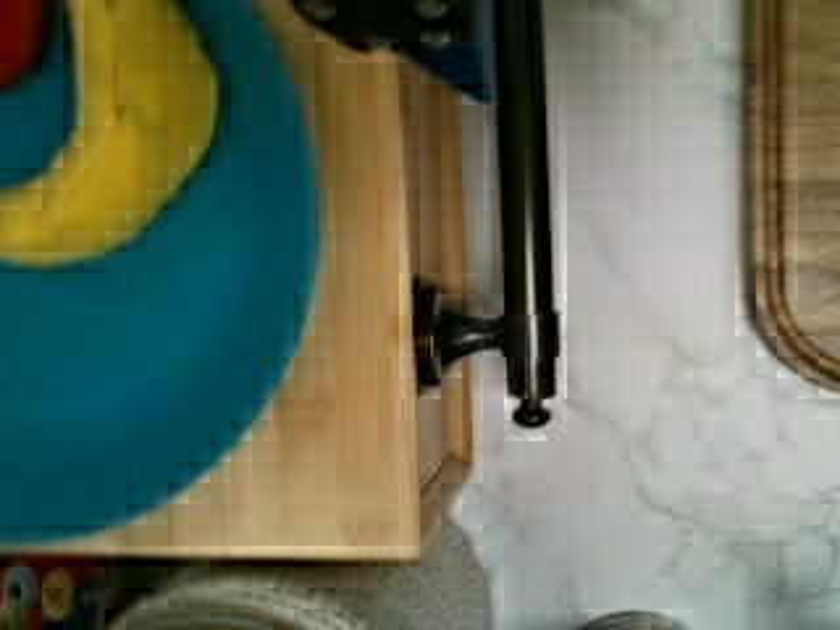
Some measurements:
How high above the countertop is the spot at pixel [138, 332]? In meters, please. 0.135 m
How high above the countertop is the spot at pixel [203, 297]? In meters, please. 0.137 m
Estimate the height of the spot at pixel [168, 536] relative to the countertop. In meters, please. 0.135 m
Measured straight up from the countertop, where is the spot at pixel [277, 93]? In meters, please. 0.152 m
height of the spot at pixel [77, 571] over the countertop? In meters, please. 0.073 m
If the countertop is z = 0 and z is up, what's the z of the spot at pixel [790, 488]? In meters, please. 0.000 m
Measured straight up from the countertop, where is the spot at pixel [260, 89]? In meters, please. 0.149 m
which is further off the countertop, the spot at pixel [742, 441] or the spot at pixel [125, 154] The spot at pixel [125, 154]
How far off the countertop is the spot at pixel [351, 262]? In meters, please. 0.134 m
